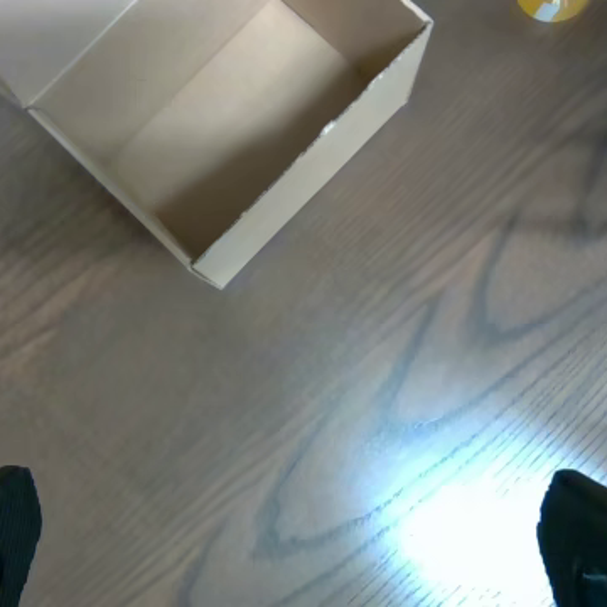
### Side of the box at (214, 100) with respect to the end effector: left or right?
left

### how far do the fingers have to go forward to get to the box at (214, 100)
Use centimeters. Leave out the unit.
36.1

